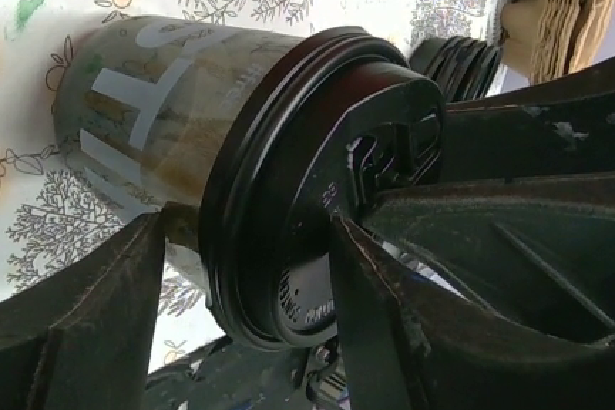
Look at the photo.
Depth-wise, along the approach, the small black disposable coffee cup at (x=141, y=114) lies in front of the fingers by 27mm.
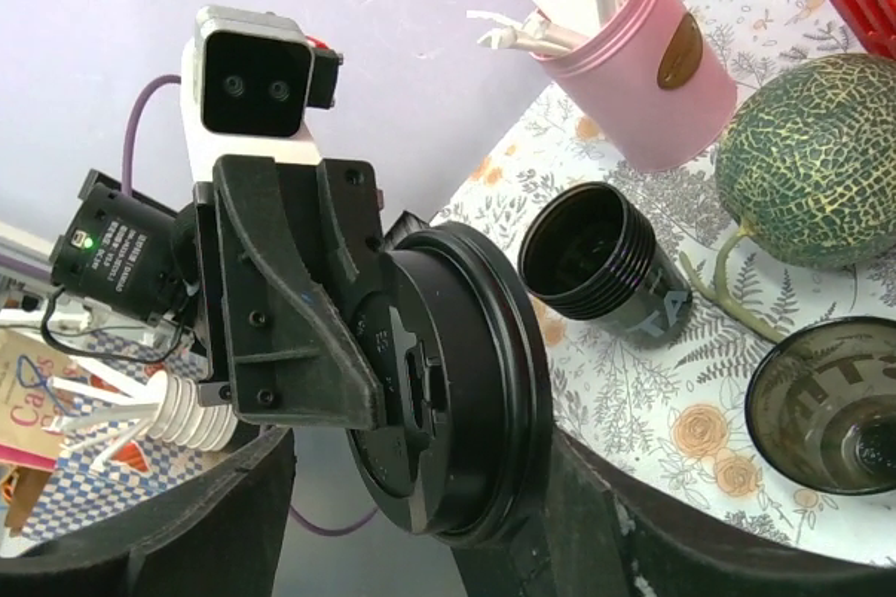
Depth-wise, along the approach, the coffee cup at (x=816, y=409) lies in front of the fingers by 118mm.
